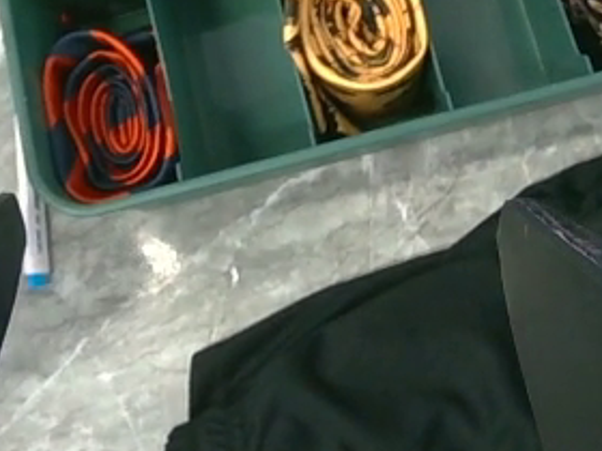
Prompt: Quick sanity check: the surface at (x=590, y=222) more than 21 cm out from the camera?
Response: yes

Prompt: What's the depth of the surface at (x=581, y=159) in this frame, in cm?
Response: Depth: 42.0 cm.

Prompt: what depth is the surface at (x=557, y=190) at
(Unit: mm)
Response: Depth: 407 mm.

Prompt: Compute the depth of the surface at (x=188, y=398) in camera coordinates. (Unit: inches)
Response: Depth: 17.1 in.

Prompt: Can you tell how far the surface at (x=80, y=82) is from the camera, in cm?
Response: I'd estimate 40.1 cm.

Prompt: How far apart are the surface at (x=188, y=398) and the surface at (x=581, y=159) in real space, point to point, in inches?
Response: They're about 9.0 in apart.

